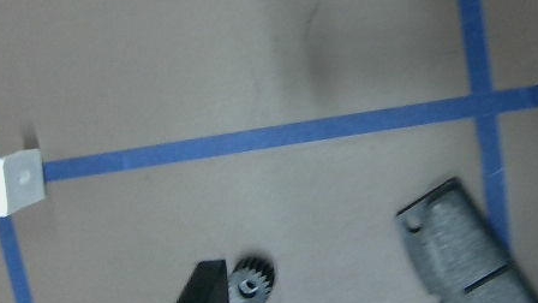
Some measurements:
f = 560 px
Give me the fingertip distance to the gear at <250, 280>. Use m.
0.13 m.
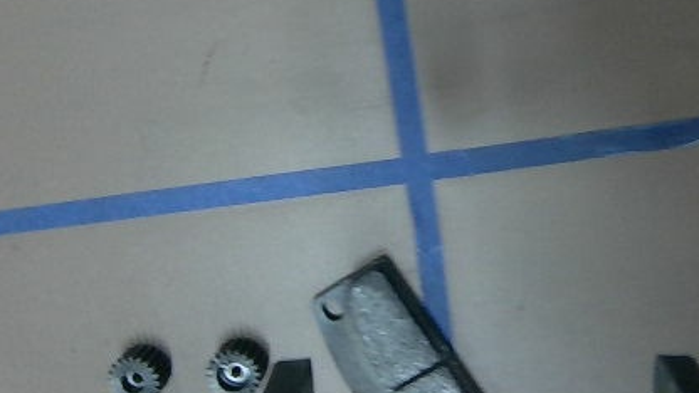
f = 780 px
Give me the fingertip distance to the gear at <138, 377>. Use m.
0.21 m.
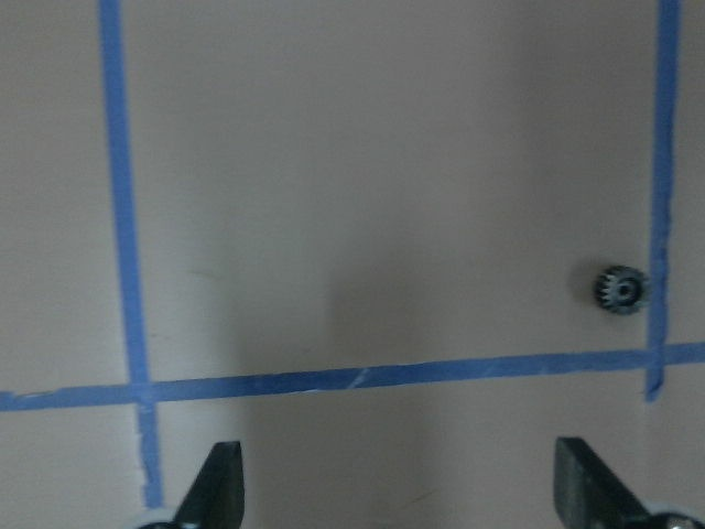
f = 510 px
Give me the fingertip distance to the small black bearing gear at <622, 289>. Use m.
0.14 m.
